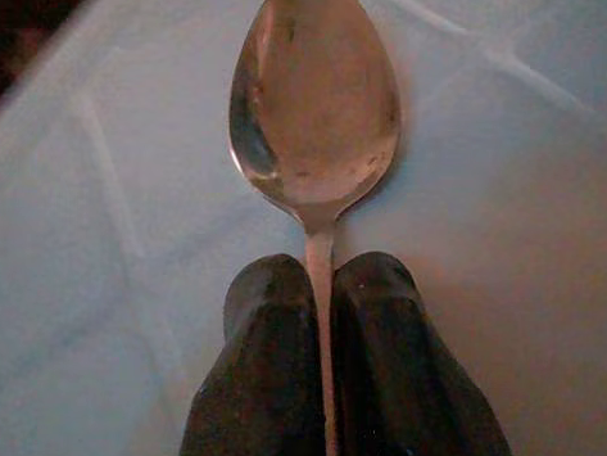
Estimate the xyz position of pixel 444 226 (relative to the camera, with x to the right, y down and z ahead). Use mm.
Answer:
(31, 0, 116)

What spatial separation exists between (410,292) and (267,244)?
4.8 centimetres

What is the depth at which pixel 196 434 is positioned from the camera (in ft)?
0.20

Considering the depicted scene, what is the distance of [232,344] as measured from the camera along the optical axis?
0.234ft

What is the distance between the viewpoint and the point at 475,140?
13.4 centimetres

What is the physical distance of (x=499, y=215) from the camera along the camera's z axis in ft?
0.38

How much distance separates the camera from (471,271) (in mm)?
108

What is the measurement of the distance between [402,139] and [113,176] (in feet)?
0.28

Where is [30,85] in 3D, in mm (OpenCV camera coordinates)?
(-114, -59, 214)

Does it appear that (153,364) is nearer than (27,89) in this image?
Yes

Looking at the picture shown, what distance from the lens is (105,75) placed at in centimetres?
20.6

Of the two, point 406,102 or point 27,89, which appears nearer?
point 406,102

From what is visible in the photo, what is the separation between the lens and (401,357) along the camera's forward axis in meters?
0.07

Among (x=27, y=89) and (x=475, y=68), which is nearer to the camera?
(x=475, y=68)

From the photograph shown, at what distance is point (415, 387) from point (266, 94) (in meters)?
0.08

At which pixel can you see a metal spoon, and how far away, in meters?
(316, 108), 0.121 meters

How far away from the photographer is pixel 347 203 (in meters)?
0.12

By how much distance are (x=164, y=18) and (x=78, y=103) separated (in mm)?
59
